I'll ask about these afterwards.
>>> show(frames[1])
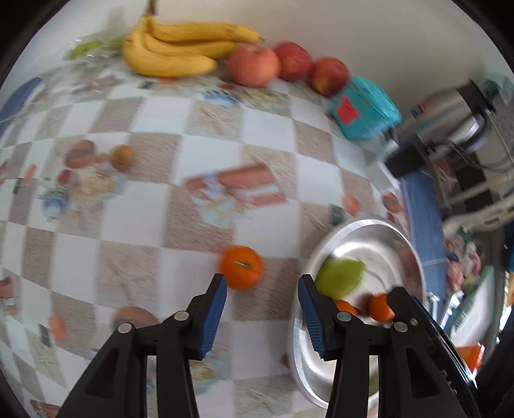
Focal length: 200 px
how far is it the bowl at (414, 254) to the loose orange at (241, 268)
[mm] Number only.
241
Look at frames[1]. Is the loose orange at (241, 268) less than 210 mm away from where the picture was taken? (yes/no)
yes
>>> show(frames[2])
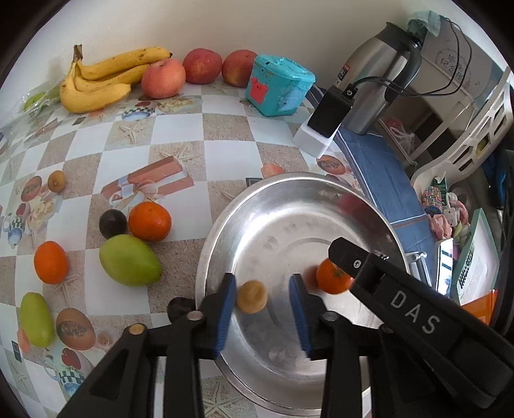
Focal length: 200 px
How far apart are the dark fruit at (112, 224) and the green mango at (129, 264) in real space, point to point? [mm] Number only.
45
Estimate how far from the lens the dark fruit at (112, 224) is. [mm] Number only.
131
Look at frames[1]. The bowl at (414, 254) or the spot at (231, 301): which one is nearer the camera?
spot at (231, 301)
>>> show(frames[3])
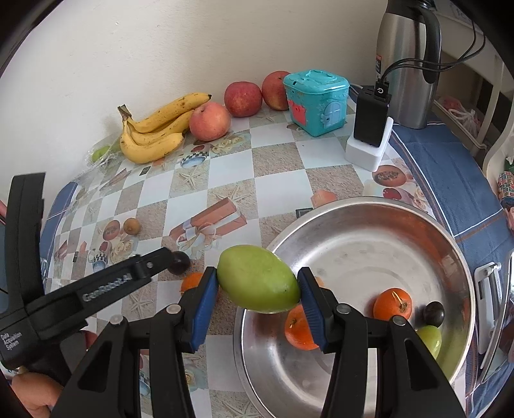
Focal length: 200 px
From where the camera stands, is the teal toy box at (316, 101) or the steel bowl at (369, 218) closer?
steel bowl
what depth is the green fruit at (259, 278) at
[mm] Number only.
100
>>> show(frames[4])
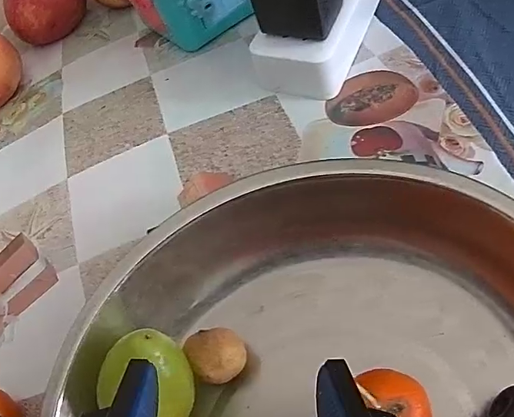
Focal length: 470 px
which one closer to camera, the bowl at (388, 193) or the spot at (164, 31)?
bowl at (388, 193)
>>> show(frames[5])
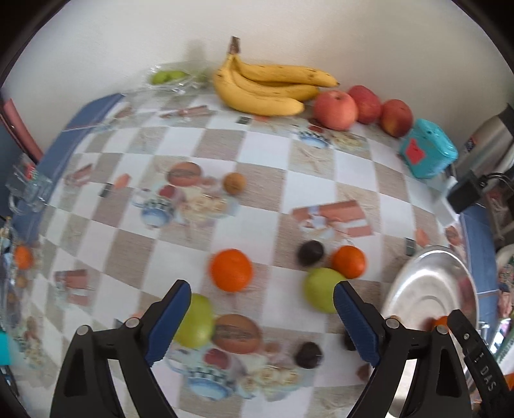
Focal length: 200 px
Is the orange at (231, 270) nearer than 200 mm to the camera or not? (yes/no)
yes
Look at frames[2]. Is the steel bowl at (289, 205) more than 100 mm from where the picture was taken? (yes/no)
yes
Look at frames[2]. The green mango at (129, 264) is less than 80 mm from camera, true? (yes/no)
no
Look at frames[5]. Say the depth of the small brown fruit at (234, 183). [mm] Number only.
212
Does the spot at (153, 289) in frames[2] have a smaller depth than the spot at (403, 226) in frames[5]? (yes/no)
yes
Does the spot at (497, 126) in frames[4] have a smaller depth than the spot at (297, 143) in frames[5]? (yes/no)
yes
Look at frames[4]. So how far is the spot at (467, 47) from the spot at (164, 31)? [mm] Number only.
194
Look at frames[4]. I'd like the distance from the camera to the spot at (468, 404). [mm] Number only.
161
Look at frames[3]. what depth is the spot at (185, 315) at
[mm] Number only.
73
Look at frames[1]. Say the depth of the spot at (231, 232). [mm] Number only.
180
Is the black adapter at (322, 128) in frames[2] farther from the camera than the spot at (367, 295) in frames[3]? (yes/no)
yes
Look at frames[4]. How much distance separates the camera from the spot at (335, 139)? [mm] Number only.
240
